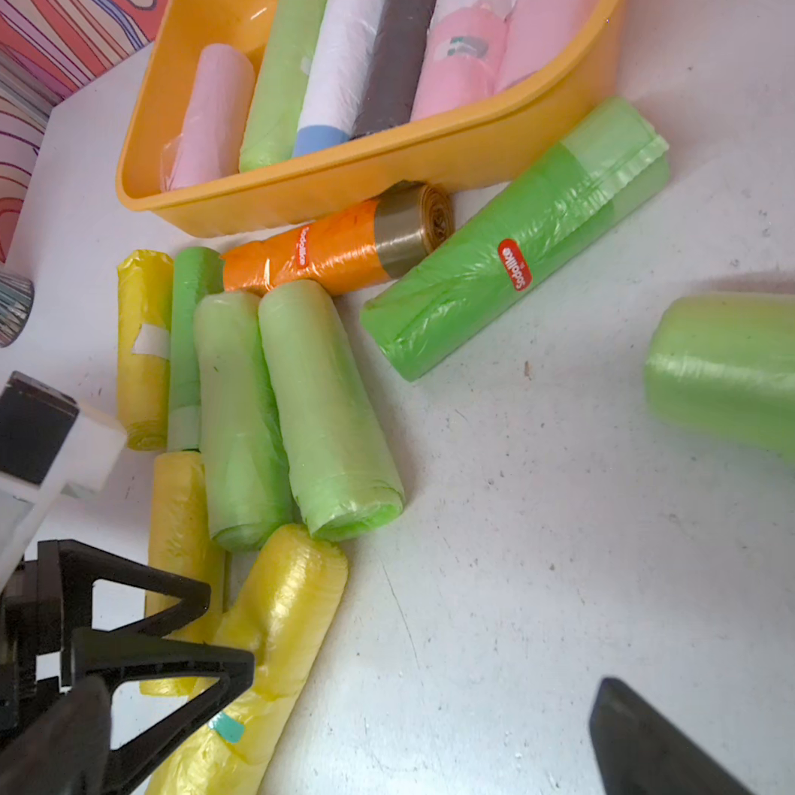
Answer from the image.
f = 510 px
Closer to the gripper's fingertips: the yellow roll at (145, 274) or the green roll at (606, 167)? Answer: green roll
I need the image direction: is the pink roll at (216, 117) up or down from the yellow roll at (145, 274) in this shot? Answer: up
To bring the pink roll at (216, 117) to the green roll at (606, 167), should the robot move it toward the left or the right side of the image? Answer: right
In the direction the gripper is pointing, would moving 0.7 metres take the fingertips beyond the pink roll at (216, 117)? (Y/N) Answer: Y
